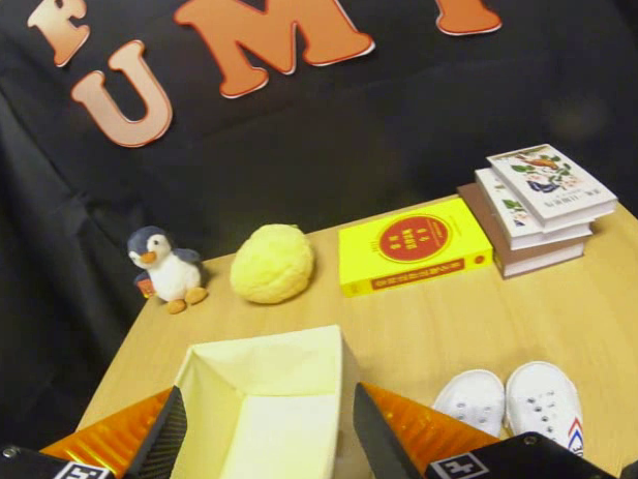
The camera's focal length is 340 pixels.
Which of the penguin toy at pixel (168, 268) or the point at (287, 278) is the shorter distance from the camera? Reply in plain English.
The penguin toy at pixel (168, 268) and the point at (287, 278) differ in depth, and the closer of them is the point at (287, 278).
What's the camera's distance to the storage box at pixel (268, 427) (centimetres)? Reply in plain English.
The estimated depth of the storage box at pixel (268, 427) from the camera is 39.5 cm.
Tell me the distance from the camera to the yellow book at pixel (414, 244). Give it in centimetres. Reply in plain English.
The camera is separated from the yellow book at pixel (414, 244) by 59.6 cm.
